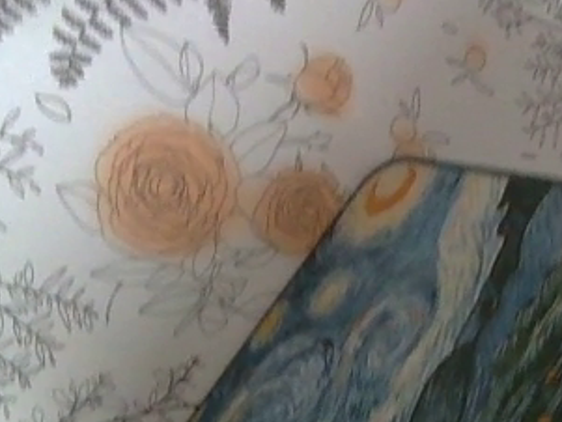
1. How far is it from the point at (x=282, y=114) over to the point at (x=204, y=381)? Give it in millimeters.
About 85 mm apart.
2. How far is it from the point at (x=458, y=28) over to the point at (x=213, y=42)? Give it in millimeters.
About 85 mm apart.
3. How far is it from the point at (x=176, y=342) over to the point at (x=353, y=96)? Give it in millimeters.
About 93 mm apart.
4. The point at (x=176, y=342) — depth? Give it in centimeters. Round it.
It's 22 cm away.
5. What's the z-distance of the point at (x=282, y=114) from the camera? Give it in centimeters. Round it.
22 cm.
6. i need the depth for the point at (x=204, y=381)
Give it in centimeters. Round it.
It's about 22 cm away.
